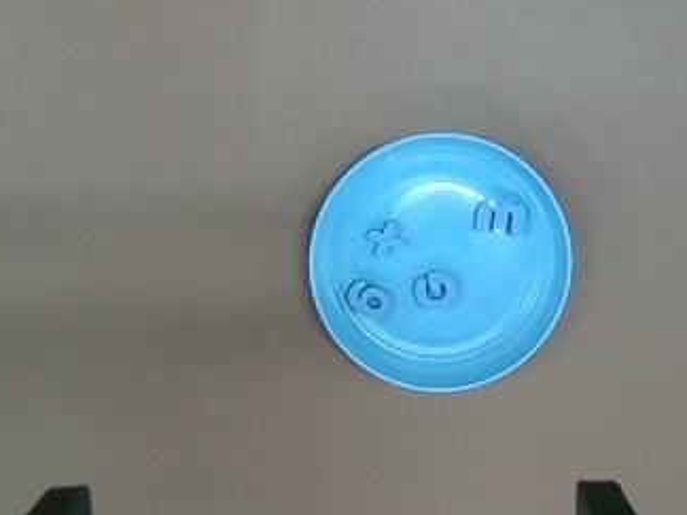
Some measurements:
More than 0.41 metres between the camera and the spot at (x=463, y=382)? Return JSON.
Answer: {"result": true}
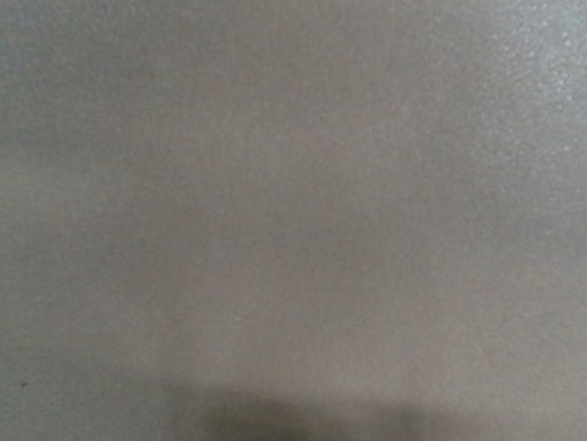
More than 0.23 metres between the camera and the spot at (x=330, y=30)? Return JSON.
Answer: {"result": false}
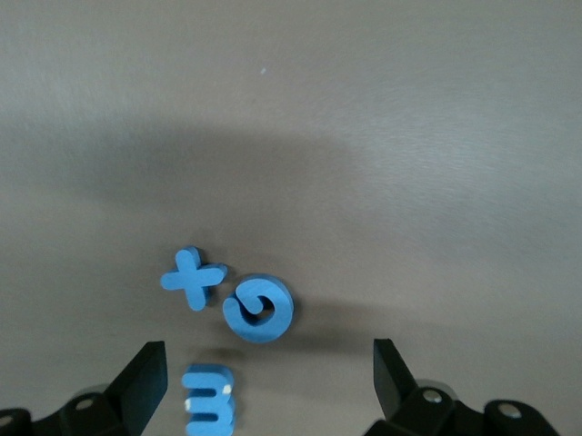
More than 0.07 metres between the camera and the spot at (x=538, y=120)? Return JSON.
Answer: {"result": true}
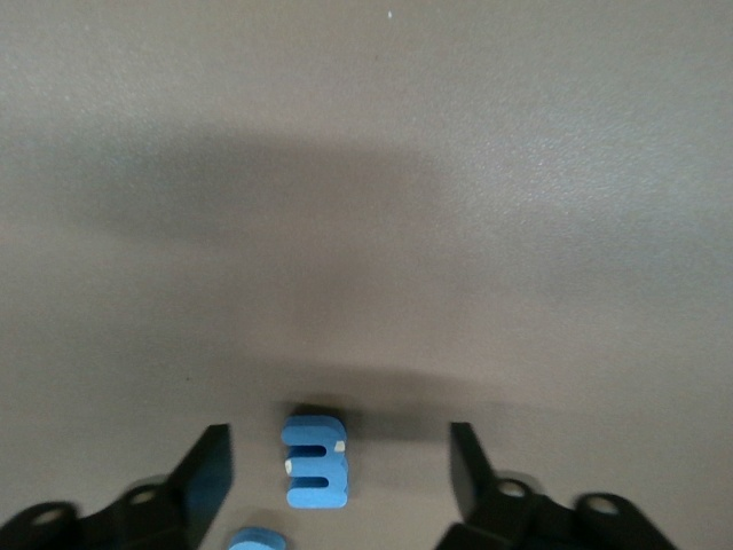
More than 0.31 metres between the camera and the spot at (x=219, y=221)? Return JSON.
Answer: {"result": false}
